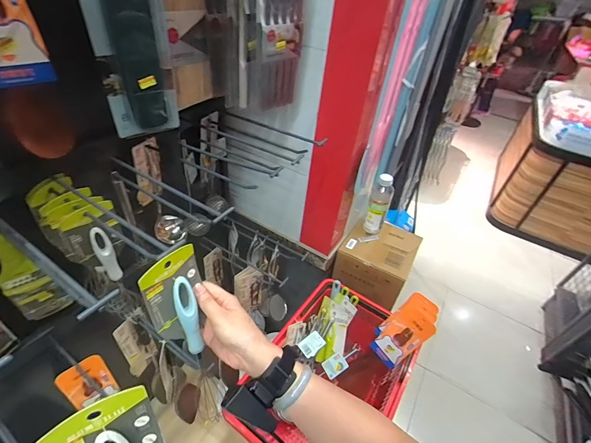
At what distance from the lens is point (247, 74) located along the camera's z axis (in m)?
0.574

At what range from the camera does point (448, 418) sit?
1.502m

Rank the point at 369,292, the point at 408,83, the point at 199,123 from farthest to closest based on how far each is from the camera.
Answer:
the point at 369,292 → the point at 408,83 → the point at 199,123

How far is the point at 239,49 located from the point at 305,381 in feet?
1.815

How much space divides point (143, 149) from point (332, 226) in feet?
1.712

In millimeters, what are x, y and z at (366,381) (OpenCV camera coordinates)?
(234, 526, 998)

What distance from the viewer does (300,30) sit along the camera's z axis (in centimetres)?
56.3

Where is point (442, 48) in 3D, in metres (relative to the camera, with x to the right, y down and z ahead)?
(0.534, -0.628, 1.100)

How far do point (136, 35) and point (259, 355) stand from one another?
0.552 m

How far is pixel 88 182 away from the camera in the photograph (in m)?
0.539

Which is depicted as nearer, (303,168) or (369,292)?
(303,168)

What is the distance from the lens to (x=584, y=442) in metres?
1.154

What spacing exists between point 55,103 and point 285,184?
56.8cm

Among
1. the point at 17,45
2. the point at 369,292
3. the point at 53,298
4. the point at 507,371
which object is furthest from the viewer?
the point at 507,371

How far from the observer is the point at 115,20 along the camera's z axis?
0.492 metres

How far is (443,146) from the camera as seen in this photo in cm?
142.5

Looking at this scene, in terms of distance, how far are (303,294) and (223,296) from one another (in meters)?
0.738

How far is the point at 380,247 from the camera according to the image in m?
0.987

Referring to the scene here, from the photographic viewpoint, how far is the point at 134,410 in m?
0.262

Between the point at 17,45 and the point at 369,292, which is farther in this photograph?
the point at 369,292

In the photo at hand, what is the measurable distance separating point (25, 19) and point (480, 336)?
6.940 feet

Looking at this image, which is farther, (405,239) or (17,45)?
(405,239)

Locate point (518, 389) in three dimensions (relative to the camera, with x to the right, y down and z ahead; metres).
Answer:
(1.066, 0.803, 1.447)
